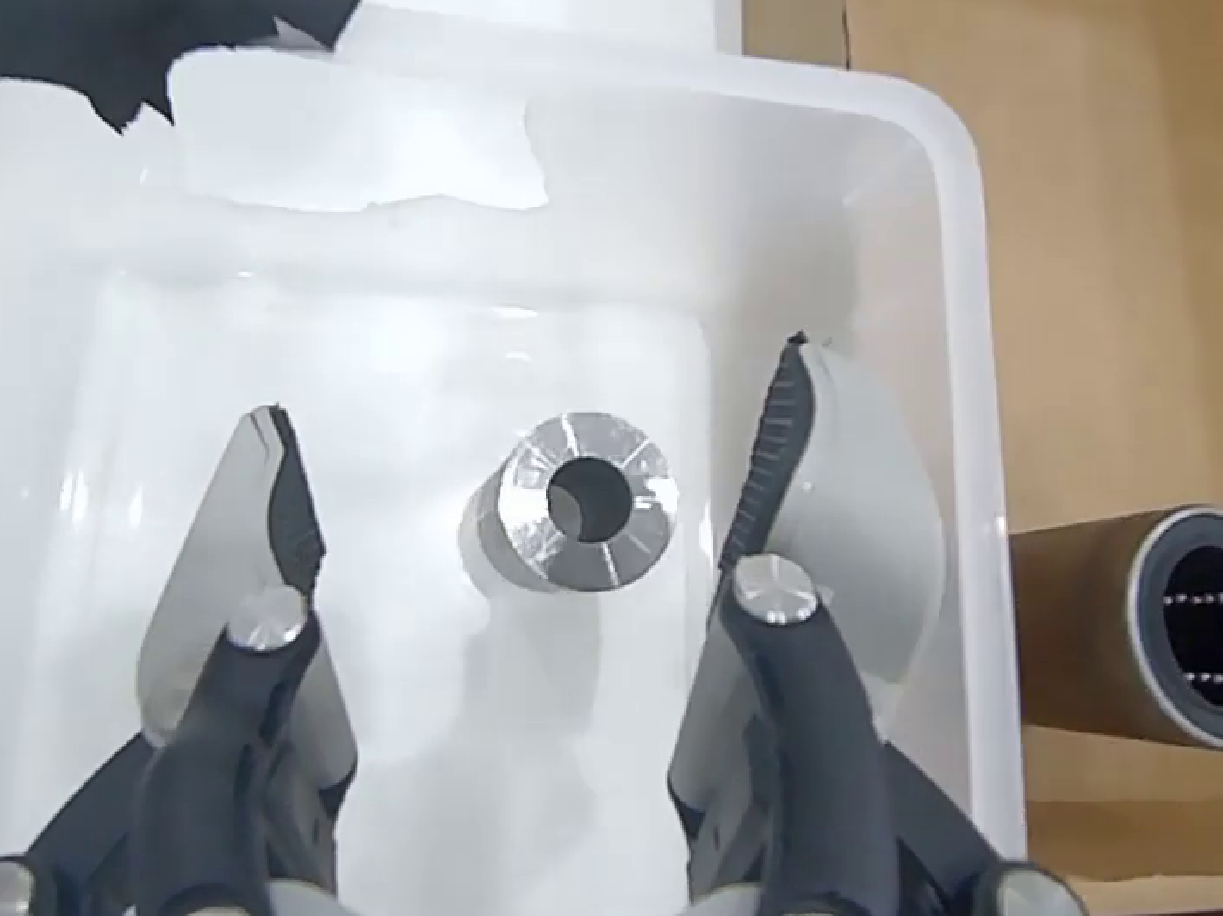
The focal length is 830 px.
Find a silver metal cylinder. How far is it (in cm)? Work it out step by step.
Position in the image: (576, 513)
Edges: (511, 451), (646, 569)
Apparent size = √((646 − 511)² + (569 − 451)²) = 179 px
Real size ≈ 3.7 cm
Distance = focal length × real size ÷ apparent size = 830 × 3.7 ÷ 179 = 17.2 cm
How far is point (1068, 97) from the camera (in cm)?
27.7
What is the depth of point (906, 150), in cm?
15.2
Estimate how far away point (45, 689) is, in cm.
19.3
